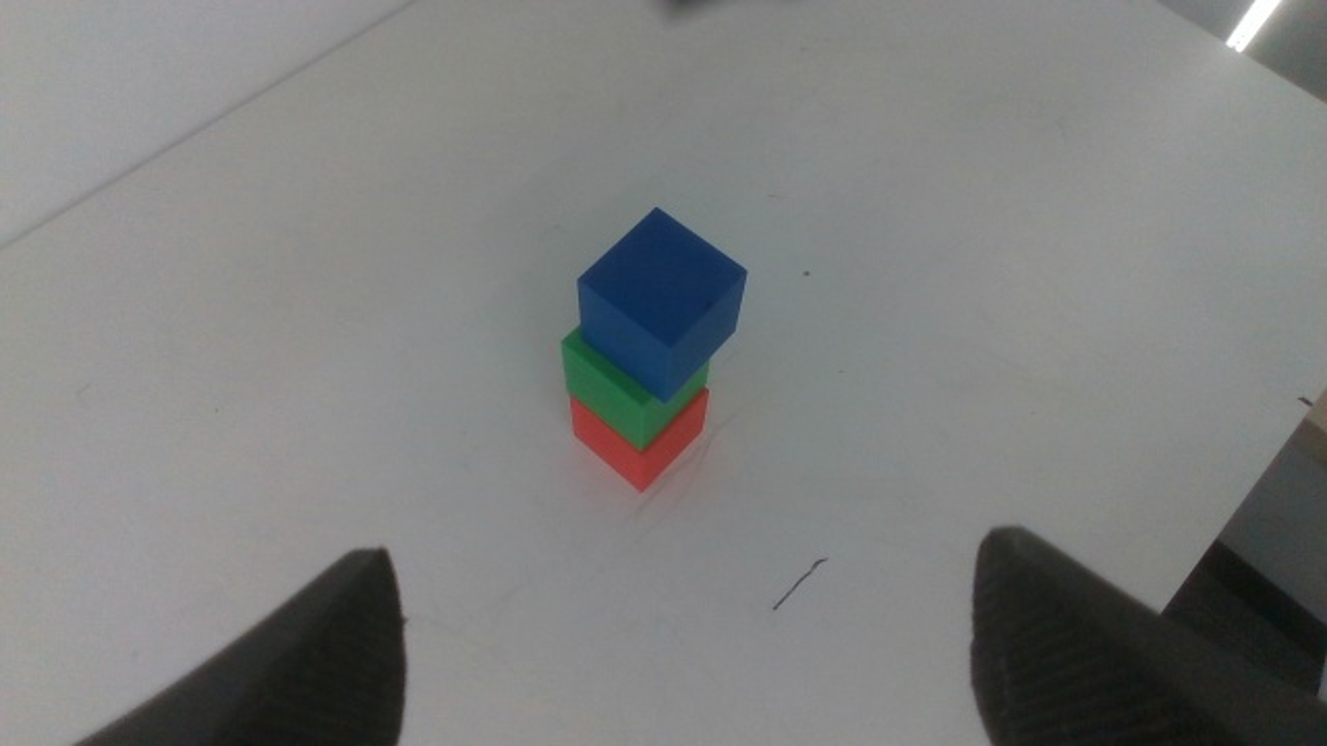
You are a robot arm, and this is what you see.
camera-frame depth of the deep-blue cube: 382 millimetres
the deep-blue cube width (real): 64 millimetres
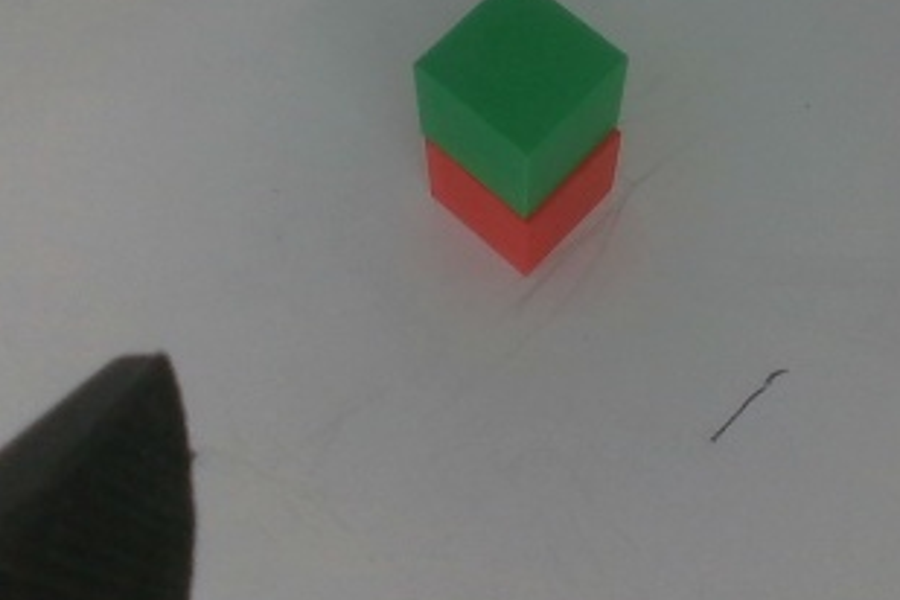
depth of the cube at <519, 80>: 414 millimetres
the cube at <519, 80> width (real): 63 millimetres
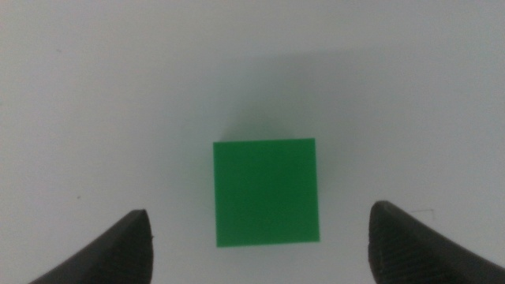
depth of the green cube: 170 millimetres
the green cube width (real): 49 millimetres
